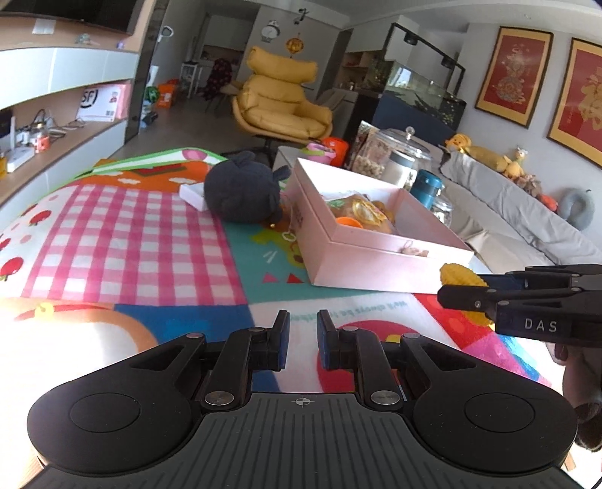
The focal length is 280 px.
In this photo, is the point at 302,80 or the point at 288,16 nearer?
the point at 302,80

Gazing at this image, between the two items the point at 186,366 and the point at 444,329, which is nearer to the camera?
the point at 186,366

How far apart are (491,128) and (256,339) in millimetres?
2822

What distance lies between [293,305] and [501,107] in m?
2.772

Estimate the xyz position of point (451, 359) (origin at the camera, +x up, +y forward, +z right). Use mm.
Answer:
(-35, 75, 47)

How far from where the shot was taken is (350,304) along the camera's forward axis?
0.265 metres

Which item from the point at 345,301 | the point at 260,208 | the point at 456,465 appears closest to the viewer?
the point at 456,465

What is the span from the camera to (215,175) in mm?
283

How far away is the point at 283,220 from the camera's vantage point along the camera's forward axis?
1.189 ft

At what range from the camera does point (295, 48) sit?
4.505 metres

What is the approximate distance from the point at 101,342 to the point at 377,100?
2451 millimetres

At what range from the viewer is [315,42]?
4453 millimetres

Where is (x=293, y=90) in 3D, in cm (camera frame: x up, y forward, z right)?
(140.6, 223.3, -7.6)

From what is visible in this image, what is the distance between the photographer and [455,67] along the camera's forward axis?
225.0 cm

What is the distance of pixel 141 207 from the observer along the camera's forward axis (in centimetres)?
28.4

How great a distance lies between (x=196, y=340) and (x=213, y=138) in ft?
9.223

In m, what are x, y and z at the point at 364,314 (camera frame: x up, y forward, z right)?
(-0.063, 0.259, 0.059)

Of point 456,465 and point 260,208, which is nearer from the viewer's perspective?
point 456,465

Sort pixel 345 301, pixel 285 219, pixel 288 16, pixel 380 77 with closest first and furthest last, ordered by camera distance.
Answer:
pixel 345 301, pixel 285 219, pixel 380 77, pixel 288 16

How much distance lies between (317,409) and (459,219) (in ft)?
5.481

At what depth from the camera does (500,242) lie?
1188mm

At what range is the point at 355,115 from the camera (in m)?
2.422

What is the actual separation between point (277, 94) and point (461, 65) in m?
2.074
